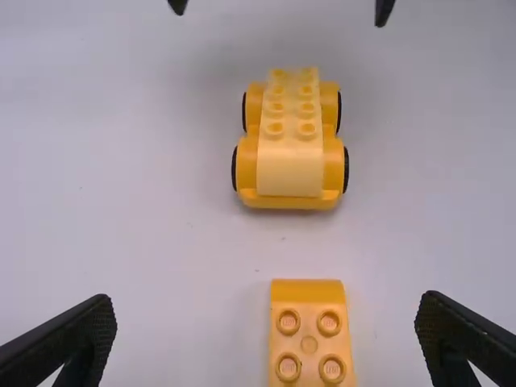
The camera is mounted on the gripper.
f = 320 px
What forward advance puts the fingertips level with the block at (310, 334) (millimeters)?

That'd be 15 millimeters.

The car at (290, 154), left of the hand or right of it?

My answer: right.

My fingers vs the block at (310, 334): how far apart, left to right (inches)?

Just about 0.7 inches to the right.

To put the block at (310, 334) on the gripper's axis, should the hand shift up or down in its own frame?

Move down.

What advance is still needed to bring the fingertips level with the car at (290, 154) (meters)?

That'd be 0.073 meters.

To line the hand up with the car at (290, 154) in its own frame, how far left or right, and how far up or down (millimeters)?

You'd move 12 millimeters to the right and 25 millimeters up.

